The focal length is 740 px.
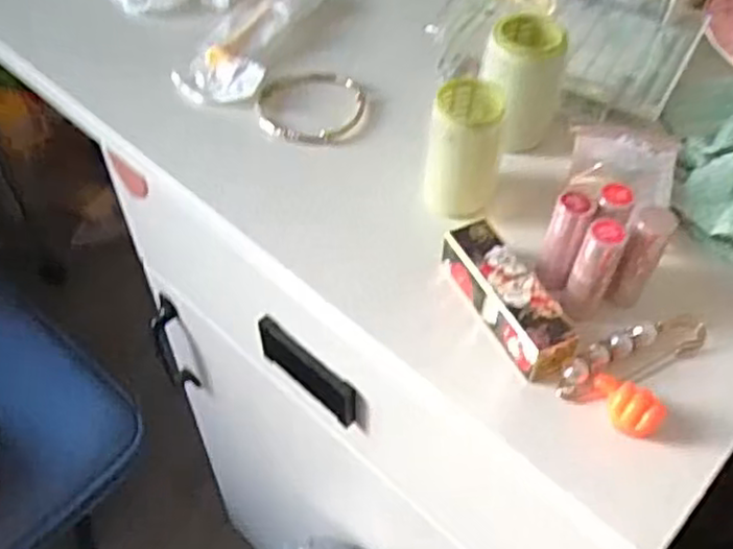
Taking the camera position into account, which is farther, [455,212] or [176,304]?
[176,304]

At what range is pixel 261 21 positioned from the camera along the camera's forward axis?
467 millimetres

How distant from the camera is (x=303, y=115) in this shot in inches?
16.67

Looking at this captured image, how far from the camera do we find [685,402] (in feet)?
1.04

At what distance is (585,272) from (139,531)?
3.005ft

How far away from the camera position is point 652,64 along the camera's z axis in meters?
0.43

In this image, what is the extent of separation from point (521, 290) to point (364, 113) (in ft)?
0.53

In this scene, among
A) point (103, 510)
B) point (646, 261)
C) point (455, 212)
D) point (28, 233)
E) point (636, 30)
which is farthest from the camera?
point (28, 233)

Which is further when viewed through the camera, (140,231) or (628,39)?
(140,231)

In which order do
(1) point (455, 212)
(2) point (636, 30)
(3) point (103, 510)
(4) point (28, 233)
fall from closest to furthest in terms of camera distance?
(1) point (455, 212), (2) point (636, 30), (3) point (103, 510), (4) point (28, 233)

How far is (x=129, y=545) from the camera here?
1040mm

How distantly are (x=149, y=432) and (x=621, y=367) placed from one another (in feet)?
2.95

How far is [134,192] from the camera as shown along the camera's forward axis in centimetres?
47.6

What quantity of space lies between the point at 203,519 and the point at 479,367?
0.86 metres

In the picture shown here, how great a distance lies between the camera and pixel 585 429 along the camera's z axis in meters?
0.31

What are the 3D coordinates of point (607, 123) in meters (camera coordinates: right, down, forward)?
(0.140, -0.088, 0.427)

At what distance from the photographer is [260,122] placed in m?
0.42

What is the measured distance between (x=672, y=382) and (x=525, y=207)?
0.377 feet

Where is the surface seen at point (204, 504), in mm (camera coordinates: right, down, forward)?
(-238, 337, 1078)

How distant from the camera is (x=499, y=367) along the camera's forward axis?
32.2 cm

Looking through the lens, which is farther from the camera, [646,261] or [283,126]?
[283,126]

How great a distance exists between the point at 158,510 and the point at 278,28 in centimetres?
81.4

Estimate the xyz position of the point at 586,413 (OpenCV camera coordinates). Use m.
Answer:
(0.092, 0.059, 0.309)
